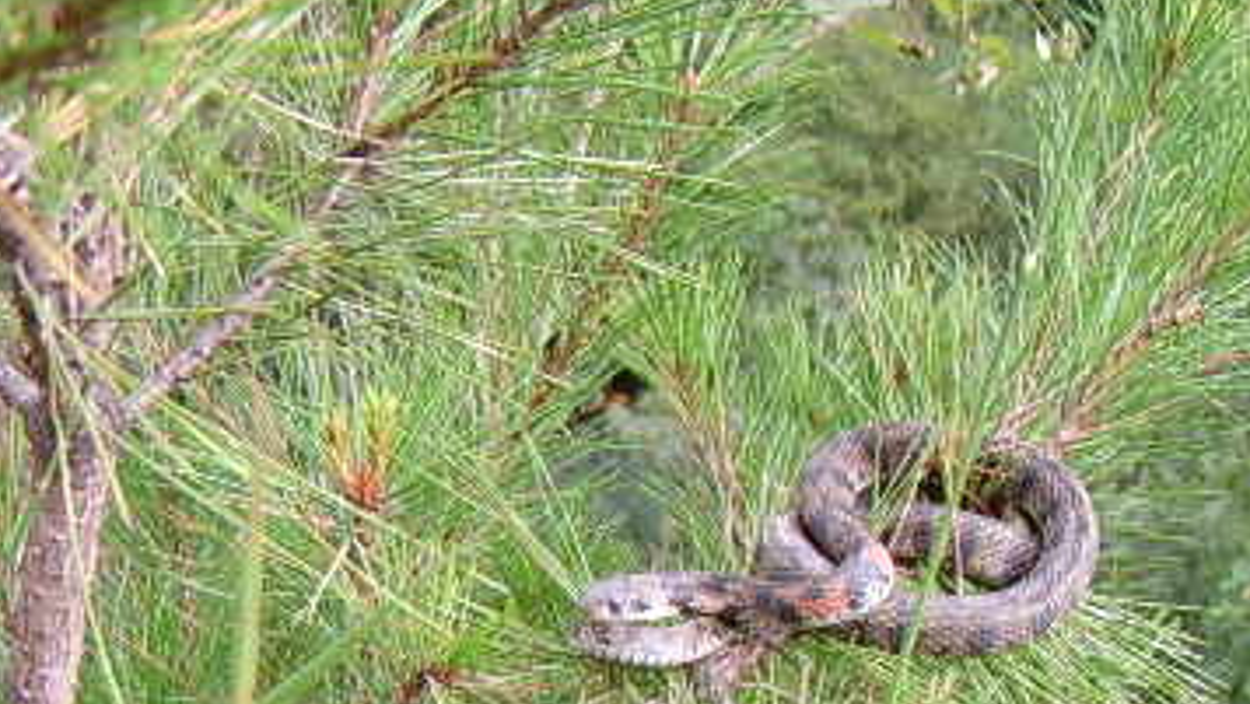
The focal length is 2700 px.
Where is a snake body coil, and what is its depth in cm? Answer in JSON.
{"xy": [856, 565], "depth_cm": 92.2}
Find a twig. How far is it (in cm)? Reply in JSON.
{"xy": [439, 96], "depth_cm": 71.5}
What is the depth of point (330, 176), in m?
0.730
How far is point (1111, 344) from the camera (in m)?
0.998
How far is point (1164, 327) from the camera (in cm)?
100.5
